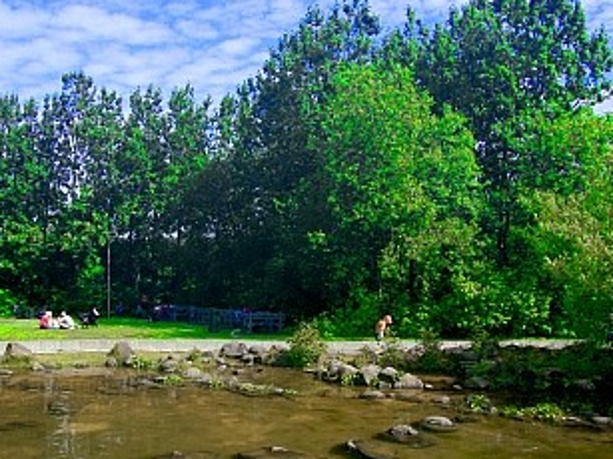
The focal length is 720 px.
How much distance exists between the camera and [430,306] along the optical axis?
133 feet

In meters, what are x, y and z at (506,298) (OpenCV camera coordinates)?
(10.48, 3.70, 39.16)

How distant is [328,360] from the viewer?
2998cm

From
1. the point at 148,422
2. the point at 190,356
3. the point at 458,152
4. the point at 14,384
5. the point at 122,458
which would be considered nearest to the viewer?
the point at 122,458

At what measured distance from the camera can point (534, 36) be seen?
52.7 m

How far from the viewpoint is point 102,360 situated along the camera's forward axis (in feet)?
97.3

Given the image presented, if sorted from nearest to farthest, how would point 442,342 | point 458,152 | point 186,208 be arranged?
1. point 442,342
2. point 458,152
3. point 186,208

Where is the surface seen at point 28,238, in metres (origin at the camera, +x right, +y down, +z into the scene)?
(-23.41, 0.77, 58.23)

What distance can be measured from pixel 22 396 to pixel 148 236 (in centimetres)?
4073

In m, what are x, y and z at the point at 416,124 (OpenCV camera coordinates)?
(6.33, -6.13, 43.14)

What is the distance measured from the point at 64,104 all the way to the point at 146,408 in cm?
4944

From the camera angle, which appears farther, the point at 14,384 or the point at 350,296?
the point at 350,296

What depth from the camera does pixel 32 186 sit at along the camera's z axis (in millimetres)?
60958

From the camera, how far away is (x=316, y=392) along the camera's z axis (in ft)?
80.7

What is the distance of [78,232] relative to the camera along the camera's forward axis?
58507 mm

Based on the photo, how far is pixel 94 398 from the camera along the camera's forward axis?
2216cm

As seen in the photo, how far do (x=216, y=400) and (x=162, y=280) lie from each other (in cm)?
4078

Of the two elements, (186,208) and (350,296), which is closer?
(350,296)

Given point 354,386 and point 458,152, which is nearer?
point 354,386

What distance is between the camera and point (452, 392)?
25200 mm

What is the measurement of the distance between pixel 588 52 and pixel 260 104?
24.0 metres

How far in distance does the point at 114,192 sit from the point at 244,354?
112 ft

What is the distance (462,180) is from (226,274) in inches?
854
